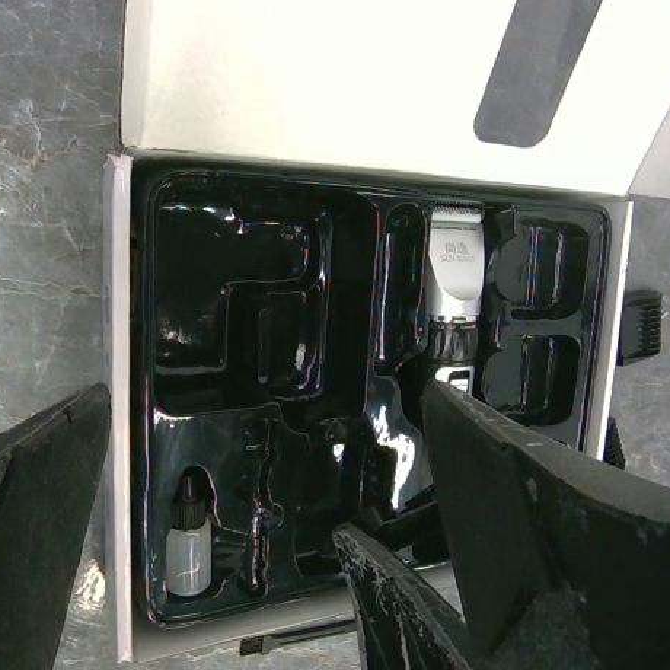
**Question:** Look at the small bottle: is the box near column 337, row 73 to its left or its right in the photo?
**Answer:** right

**Question:** Toward the box near column 337, row 73 in the image: is the small bottle moved up or down?
**Answer:** up

